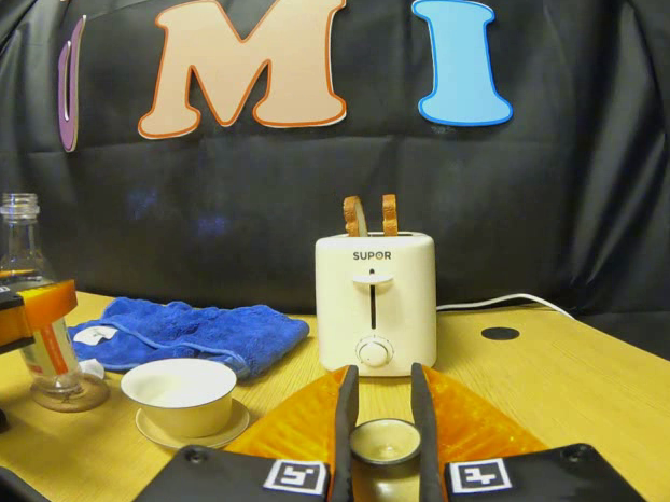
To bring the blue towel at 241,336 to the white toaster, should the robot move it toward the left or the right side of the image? right
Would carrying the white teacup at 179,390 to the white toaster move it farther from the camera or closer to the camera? farther
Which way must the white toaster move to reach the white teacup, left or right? left
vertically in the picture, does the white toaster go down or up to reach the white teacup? down
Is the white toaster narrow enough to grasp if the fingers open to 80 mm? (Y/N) N.
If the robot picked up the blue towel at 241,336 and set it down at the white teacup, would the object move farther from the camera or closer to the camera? closer
